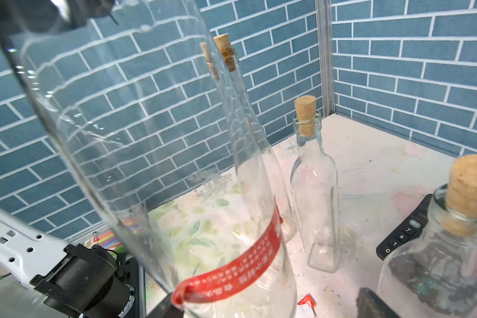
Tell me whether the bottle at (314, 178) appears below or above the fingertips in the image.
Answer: above
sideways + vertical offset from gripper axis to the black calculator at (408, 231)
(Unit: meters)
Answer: right by 0.24 meters, down by 0.15 meters
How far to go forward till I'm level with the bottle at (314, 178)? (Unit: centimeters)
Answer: 17 centimeters
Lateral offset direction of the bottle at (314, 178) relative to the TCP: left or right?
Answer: right
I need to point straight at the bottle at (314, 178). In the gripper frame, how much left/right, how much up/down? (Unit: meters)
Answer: right by 0.06 meters, down by 0.03 meters
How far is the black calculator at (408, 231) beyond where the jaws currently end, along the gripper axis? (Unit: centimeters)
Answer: 23 centimeters
